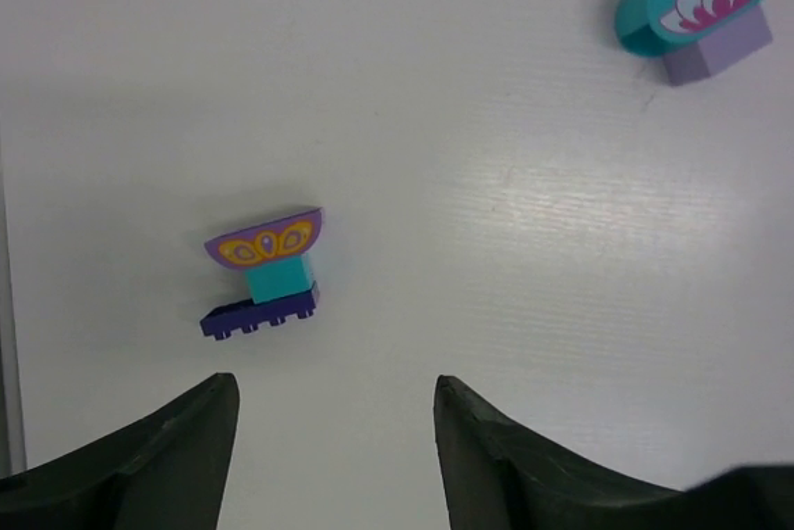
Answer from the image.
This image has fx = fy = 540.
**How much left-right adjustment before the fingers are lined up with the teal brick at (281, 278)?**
Left 32mm.

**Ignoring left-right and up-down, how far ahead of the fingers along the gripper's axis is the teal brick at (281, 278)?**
About 118mm.

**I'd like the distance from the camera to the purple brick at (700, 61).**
About 256mm.

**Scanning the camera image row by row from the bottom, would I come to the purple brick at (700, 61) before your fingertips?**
No.

